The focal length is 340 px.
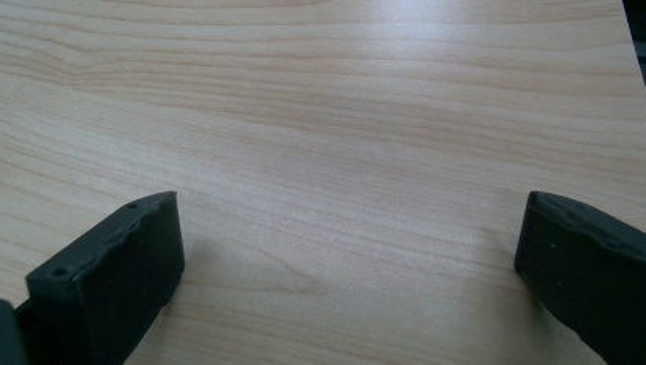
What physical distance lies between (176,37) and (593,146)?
15.9 cm

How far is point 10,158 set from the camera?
0.113 m

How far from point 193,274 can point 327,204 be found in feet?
0.143

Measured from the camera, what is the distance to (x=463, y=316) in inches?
3.61

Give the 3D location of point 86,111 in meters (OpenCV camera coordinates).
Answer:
(-0.085, -0.025, 0.121)

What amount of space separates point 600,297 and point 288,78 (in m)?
0.109

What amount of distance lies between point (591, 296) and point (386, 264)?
0.153ft

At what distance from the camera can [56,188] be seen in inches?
4.25

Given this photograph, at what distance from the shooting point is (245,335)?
0.090m

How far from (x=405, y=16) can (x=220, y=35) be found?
0.077m

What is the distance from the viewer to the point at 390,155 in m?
0.113

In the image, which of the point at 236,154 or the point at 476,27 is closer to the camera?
the point at 236,154

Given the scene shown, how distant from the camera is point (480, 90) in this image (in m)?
0.125

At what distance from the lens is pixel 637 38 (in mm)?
138

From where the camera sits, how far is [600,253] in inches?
2.42

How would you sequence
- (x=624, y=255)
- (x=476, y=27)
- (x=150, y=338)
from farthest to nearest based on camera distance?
(x=476, y=27)
(x=150, y=338)
(x=624, y=255)

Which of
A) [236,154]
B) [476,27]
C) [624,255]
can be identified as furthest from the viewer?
[476,27]

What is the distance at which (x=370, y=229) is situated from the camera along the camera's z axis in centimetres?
10.2

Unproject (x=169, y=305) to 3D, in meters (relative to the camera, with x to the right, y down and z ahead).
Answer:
(-0.042, 0.033, 0.093)

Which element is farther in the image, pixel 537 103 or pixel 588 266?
pixel 537 103

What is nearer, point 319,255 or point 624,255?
point 624,255

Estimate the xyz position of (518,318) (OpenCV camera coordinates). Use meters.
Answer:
(0.052, 0.036, 0.092)
